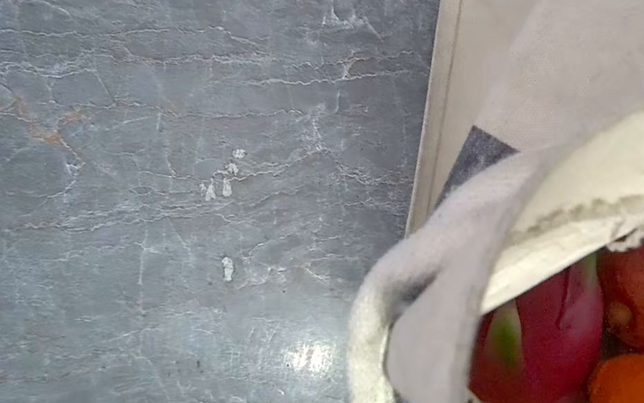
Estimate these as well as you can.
### Need the closer of the dragon fruit at <547, 339> and point <380, 32> to the camera.
The dragon fruit at <547, 339>

### Tell me how far into the scene point <63, 93> sits, measured from the camera. (in metres) A rough figure will do.
0.33m

### From this vantage point, how far off is point <119, 147> in metres? A rough figure will do.
0.32m

### Camera distance of point <419, 15> in metres? A rough figure will do.
0.28m

### distance point <63, 93> and the dragon fruit at <547, 339>
(in metres) A rough figure will do.
0.31m

### What margin of depth does point <256, 314> have over point <630, 385> in metres? A rough figure will do.
0.13m

### depth of point <106, 198>
(in metres) A rough figure will do.
0.33m

### If you stretched a string from point <119, 147> straight to point <419, 15>, how long would it be in metres? A rough figure will do.
0.20m

